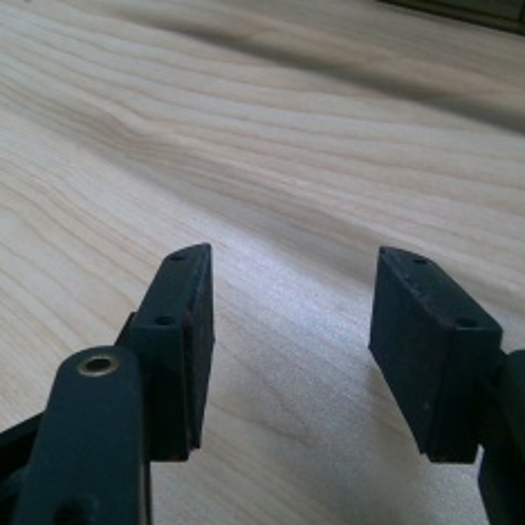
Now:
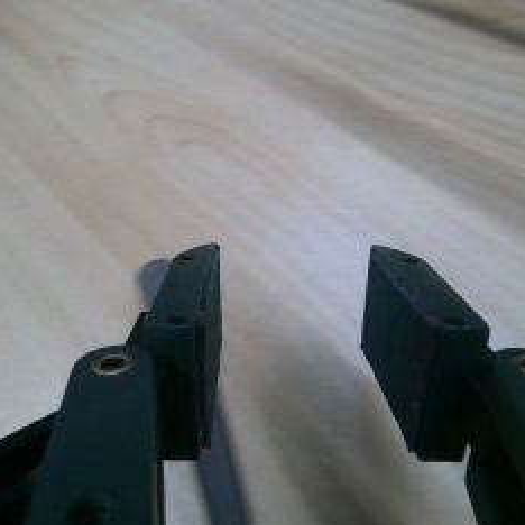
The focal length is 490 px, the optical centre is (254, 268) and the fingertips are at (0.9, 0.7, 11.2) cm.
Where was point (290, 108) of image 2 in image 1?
[52, 144]
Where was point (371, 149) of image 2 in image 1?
[123, 174]
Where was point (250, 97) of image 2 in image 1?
[15, 138]
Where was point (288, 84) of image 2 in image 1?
[53, 120]
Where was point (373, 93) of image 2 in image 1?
[130, 118]
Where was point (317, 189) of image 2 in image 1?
[71, 221]
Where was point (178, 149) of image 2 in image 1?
out of view
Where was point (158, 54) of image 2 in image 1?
out of view
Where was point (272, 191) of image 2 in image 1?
[29, 230]
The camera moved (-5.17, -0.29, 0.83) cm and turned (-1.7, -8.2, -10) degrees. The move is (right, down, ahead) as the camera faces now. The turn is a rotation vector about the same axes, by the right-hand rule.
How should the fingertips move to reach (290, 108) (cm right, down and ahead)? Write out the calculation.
Match in image 1: (52, 144)
Lens distortion: small
Without the rotation = (52, 144) rotated by (1.7, 8.2, 10) degrees = (153, 108)
Disparity in x = 153 - 290 = -137 px
Pixels from centre = 153 - 254 = -101 px
Depth = (focal length × move right - pixels from centre × move ahead) / disparity = (490 × (-5.17) - (-101) × 0.83) / (-137) = (-2533.3 - (-83.83)) / (-137) = -2449.47 / (-137) = 17.9 cm
Right of the camera = (x - centre x) × depth / focal length = (290 - 254) × 17.9 / 490 = 1.3 cm
Down from the camera = (y - centre y) × depth / focal length = (108 - 268) × 17.9 / 490 = -5.8 cm
From the fingertips = (right, down, depth) - fingertips = (1.3, -5.8, 17.9) - (0.9, 0.7, 11.2) = (0.4, -6.5, 6.7) cm
If I closed now, would that point be between the fingertips? no
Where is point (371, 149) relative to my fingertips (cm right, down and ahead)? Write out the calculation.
Match in image 1: (123, 174)
Lens distortion: small
Without the rotation = (123, 174) rotated by (1.7, 8.2, 10) degrees = (214, 146)
Disparity in x = 214 - 371 = -157 px
Pixels from centre = 214 - 254 = -40 px
Depth = (focal length × move right - pixels from centre × move ahead) / disparity = (490 × (-5.17) - (-40) × 0.83) / (-157) = (-2533.3 - (-33.2)) / (-157) = -2500.1 / (-157) = 15.9 cm
Right of the camera = (x - centre x) × depth / focal length = (371 - 254) × 15.9 / 490 = 3.8 cm
Down from the camera = (y - centre y) × depth / focal length = (149 - 268) × 15.9 / 490 = -3.9 cm
From the fingertips = (right, down, depth) - fingertips = (3.8, -3.9, 15.9) - (0.9, 0.7, 11.2) = (2.9, -4.6, 4.7) cm
If I closed now, would that point be between the fingertips? no
